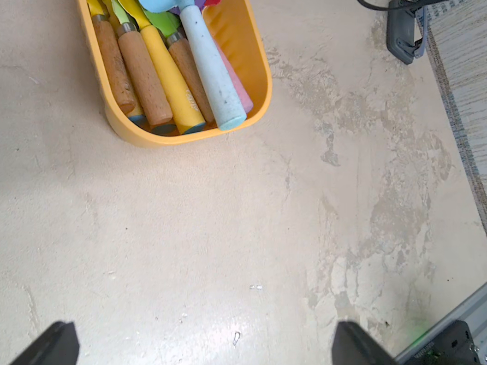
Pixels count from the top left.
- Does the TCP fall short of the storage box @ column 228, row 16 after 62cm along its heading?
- Nope
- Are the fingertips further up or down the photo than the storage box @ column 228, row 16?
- In the photo, the fingertips appear further down.
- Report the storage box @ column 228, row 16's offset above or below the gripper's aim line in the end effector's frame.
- Go 6.8cm up.
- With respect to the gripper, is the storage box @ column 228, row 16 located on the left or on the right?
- That's right.
